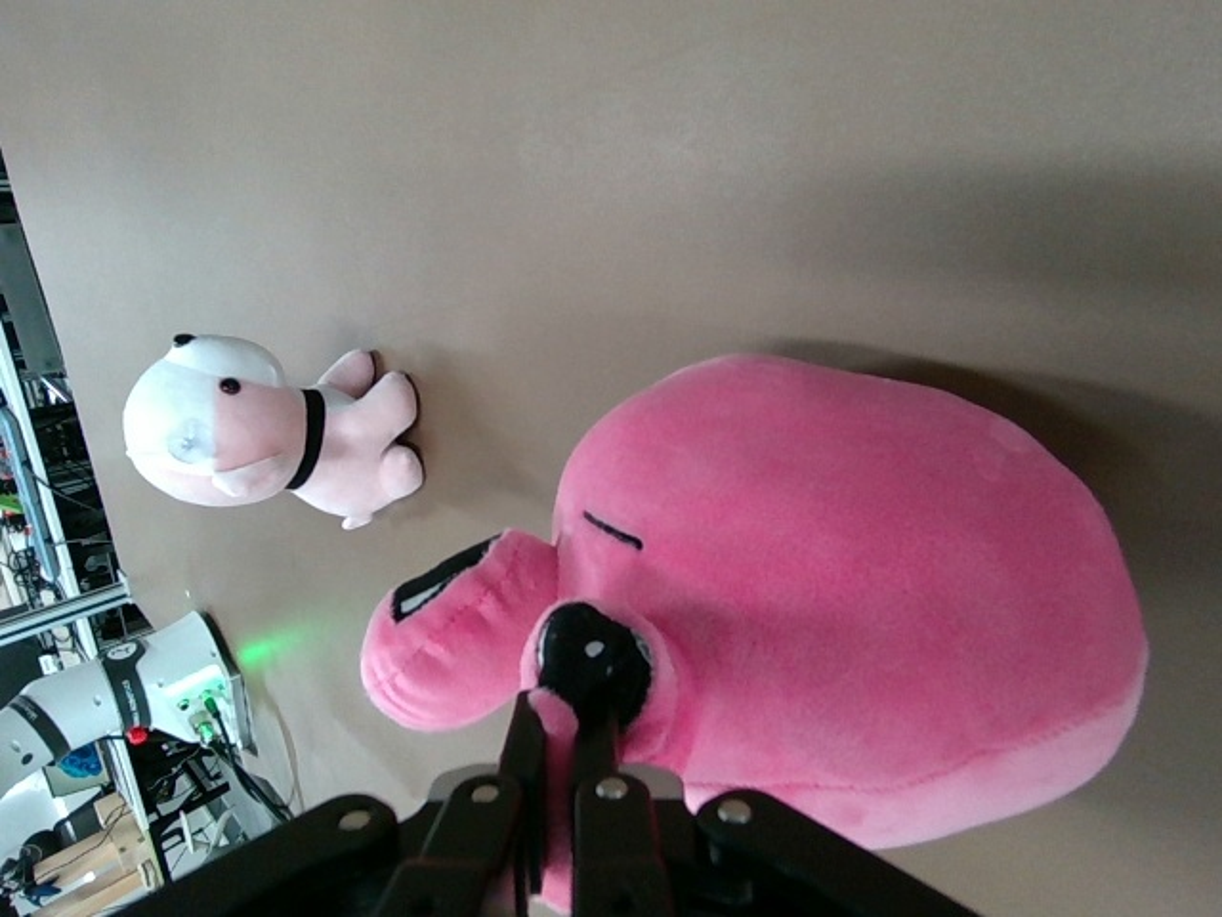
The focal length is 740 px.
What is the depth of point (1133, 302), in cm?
22.4
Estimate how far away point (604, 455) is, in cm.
21.0
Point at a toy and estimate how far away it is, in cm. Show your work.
Location: (841, 593)
Edges: (365, 686), (1118, 544)
Size in the image = √((1118 - 365)² + (686 - 544)²) = 766 px
Physical size ≈ 19.4 cm
Distance from the camera = focal length × physical size / size in the image = 740 × 19.4 / 766 = 18.7 cm
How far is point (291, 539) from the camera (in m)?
0.810
